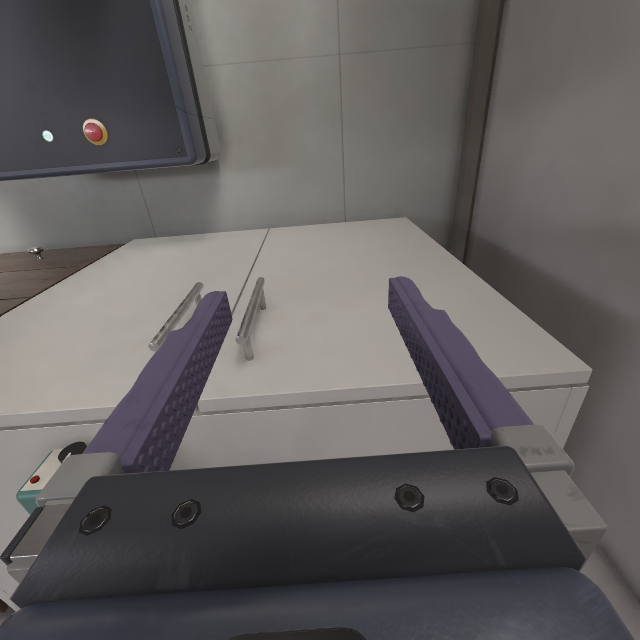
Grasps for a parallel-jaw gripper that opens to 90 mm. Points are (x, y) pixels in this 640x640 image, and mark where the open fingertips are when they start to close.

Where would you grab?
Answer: [[77, 127], [111, 137]]

